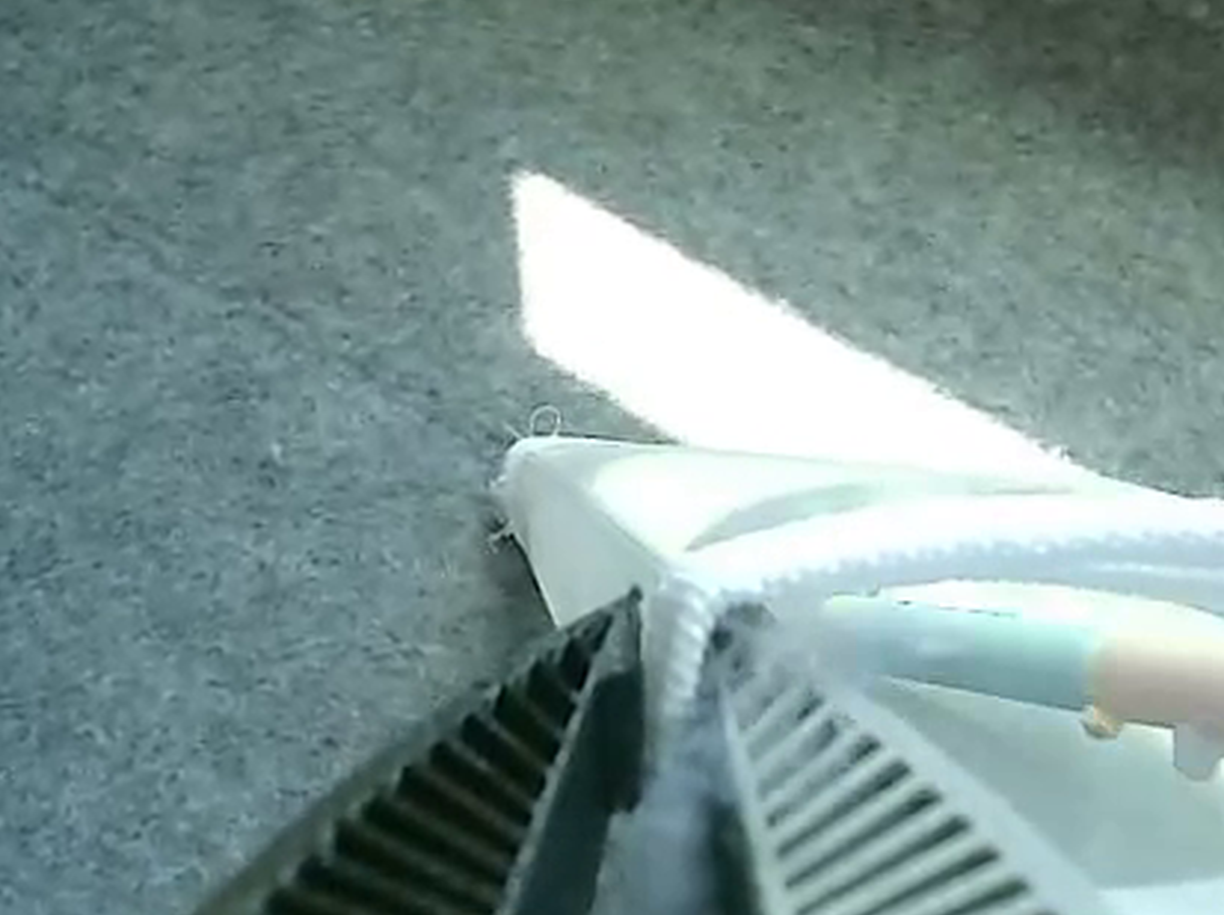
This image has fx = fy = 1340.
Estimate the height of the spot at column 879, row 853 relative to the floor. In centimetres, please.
~18.6 cm.
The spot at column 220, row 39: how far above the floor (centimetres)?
~0.0 cm.
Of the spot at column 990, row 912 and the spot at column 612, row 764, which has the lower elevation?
The spot at column 612, row 764.
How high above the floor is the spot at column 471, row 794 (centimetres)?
~17.3 cm.
